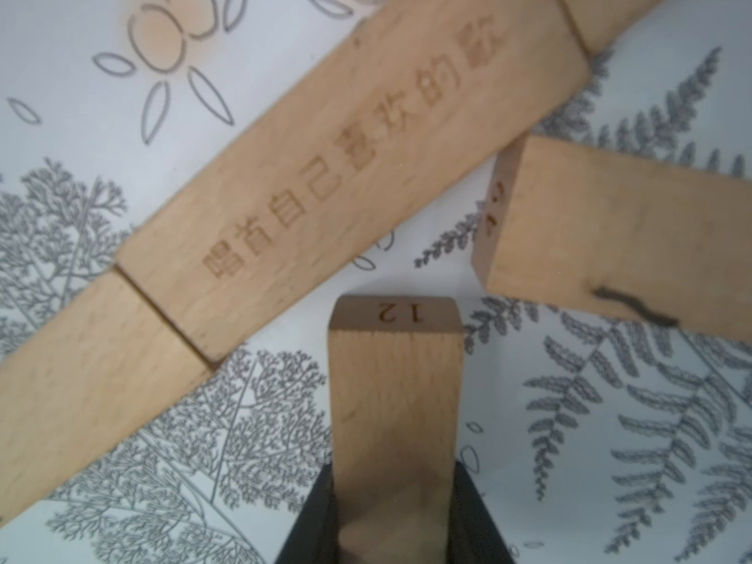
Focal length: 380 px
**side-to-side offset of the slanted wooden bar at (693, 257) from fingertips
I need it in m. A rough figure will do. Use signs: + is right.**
+0.05

